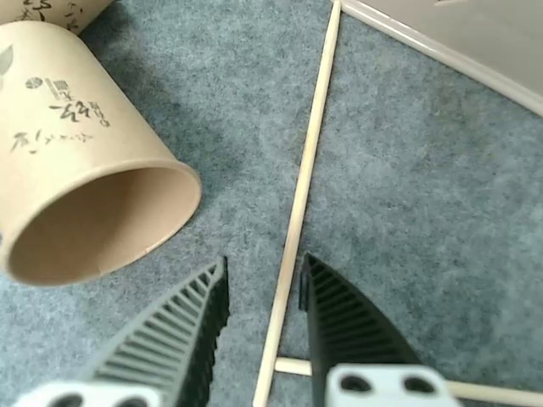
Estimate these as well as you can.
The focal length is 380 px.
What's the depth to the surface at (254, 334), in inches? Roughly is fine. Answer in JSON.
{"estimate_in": 6}
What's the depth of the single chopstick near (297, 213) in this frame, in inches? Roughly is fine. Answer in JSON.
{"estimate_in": 6}
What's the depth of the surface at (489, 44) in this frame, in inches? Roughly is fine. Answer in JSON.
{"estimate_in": 6}
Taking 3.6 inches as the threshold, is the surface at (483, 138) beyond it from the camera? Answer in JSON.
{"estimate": true}
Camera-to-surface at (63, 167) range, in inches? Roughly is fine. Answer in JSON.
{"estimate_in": 4}
